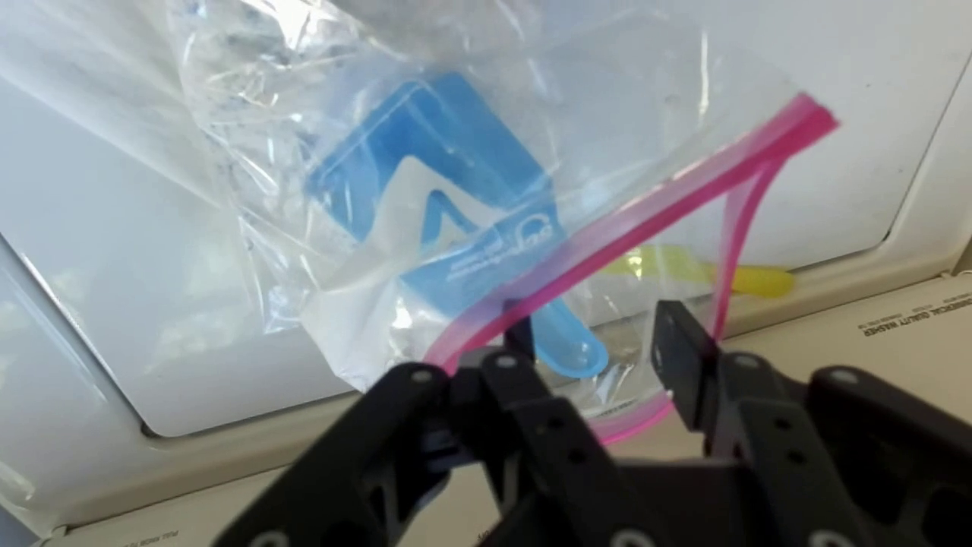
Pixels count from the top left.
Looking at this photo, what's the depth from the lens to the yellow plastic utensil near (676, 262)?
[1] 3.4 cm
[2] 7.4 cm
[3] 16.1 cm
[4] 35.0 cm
[4] 35.0 cm
